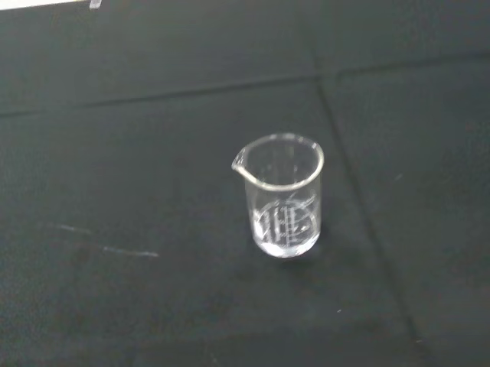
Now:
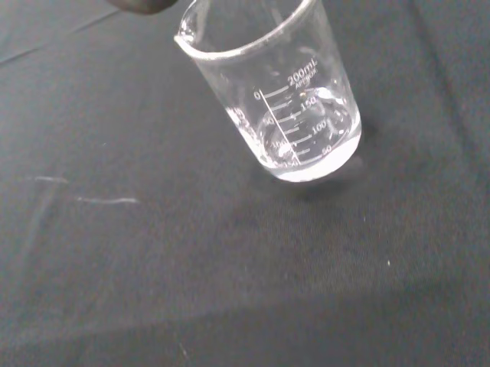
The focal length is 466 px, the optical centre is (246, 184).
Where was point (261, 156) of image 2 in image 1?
[263, 238]
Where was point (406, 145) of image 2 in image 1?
[345, 243]
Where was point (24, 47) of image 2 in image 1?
[18, 106]
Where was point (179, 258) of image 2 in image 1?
[200, 299]
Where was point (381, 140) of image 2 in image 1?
[330, 238]
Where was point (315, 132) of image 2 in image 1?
[302, 231]
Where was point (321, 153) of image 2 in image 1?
[301, 242]
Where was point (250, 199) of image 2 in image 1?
[249, 264]
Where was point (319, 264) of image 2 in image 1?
[298, 308]
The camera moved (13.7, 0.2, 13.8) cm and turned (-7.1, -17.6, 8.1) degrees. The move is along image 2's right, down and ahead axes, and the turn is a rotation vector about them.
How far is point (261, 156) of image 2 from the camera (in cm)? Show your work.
Match in image 1: (263, 238)
Lens distortion: small
Corrected for the turn = (263, 238) rotated by (7.1, 17.6, -8.1) degrees = (416, 168)
Parallax in x = 416 − 261 = 155 px
Pixels from centre = 416 − 246 = 170 px
Depth = (focal length × move right − pixels from centre × move ahead) ÷ parallax = (466 × 13.7 − 170 × 13.8) ÷ 155 = (6384.2 − 2346) ÷ 155 = 4038.2 ÷ 155 = 26.1 cm
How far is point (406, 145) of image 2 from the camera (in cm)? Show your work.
Match in image 1: (345, 243)
Lens distortion: small
Corrected for the turn = (345, 243) rotated by (7.1, 17.6, -8.1) degrees = (513, 161)
Parallax in x = 513 − 406 = 107 px
Pixels from centre = 513 − 246 = 267 px
Depth = (focal length × move right − pixels from centre × move ahead) ÷ parallax = (466 × 13.7 − 267 × 13.8) ÷ 107 = (6384.2 − 3684.6) ÷ 107 = 2699.6 ÷ 107 = 25.2 cm
